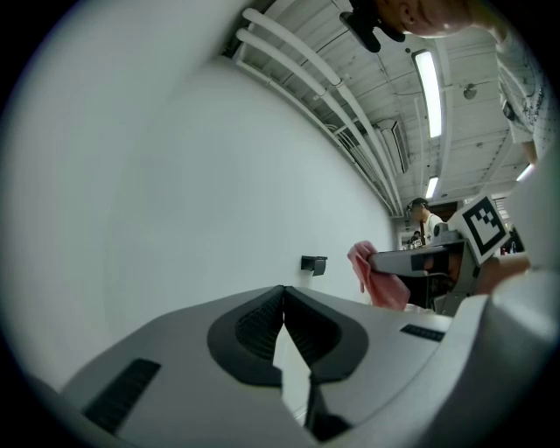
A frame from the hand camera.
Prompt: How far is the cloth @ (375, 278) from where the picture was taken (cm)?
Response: 15.7 cm

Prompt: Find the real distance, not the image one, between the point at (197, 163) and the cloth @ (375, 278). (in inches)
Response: 29.2 in

